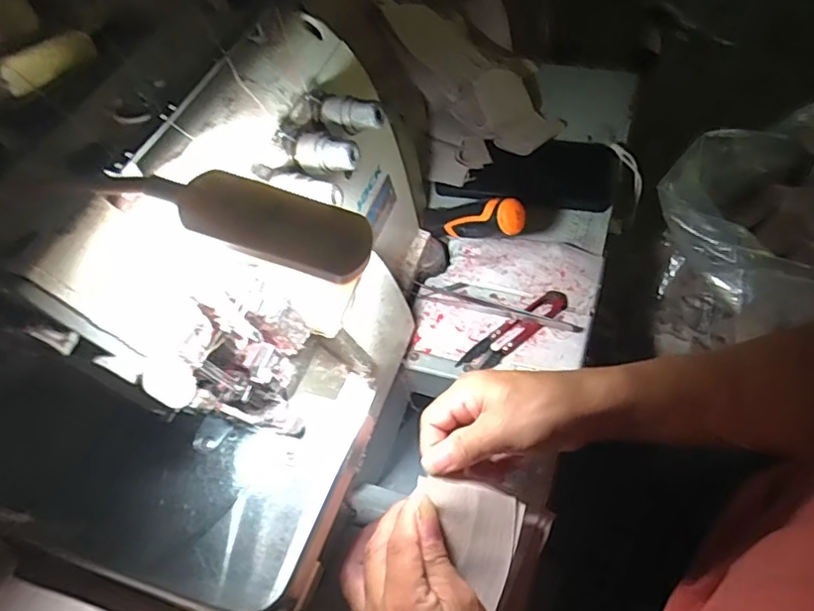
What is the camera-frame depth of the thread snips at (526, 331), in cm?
46.2
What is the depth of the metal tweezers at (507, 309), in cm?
47.3
